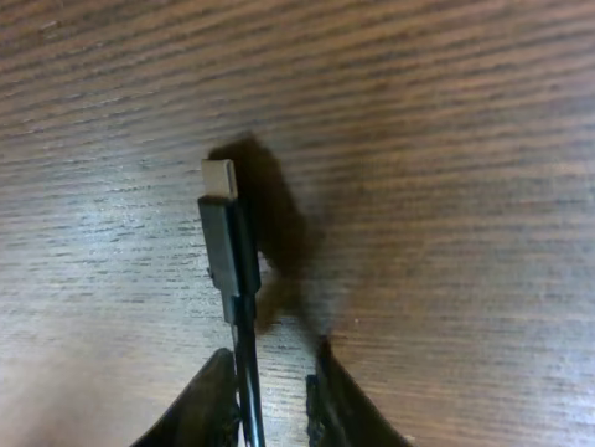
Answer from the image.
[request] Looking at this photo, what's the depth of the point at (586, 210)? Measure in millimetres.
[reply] About 62 mm.
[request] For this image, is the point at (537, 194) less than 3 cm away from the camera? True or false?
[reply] False.
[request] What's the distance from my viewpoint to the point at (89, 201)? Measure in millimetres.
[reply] The depth is 89 mm.
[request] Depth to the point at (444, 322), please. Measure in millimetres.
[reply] The camera is 80 mm from the point at (444, 322).
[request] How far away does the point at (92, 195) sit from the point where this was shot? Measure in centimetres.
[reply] 8.7 cm.
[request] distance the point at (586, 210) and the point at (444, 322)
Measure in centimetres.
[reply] About 3.2 cm apart.
